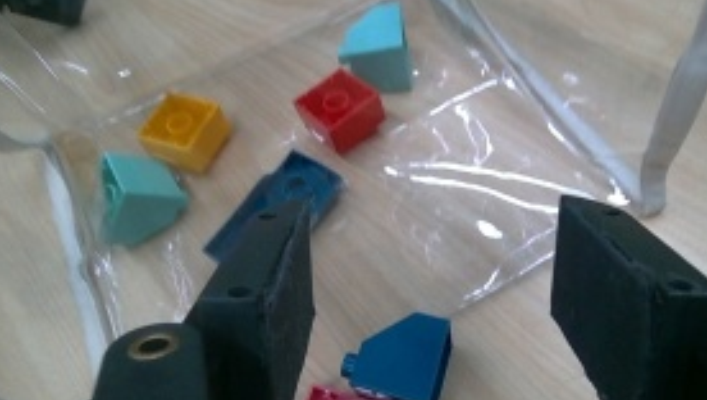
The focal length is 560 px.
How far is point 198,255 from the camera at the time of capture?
267 mm

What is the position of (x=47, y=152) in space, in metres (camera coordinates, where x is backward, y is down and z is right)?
(-0.316, -0.026, -0.168)

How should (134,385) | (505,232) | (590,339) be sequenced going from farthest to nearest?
(505,232) → (590,339) → (134,385)

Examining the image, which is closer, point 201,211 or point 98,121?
point 201,211

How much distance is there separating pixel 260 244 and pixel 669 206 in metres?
0.213

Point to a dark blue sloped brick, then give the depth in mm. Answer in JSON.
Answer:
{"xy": [406, 360], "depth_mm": 193}

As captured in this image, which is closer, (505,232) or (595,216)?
(595,216)

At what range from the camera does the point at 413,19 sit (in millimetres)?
322

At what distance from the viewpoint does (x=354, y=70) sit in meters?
0.282

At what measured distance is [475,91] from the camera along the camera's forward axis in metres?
0.287

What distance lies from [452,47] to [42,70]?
253 mm

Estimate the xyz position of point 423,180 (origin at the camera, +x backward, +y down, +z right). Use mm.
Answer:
(-265, -9, 34)

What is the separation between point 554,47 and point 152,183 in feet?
0.713

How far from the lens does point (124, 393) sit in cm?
6.1

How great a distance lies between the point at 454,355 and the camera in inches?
8.70

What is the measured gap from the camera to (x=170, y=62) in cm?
34.0

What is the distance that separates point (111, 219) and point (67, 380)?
2.81 inches

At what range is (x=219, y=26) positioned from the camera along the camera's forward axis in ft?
1.146
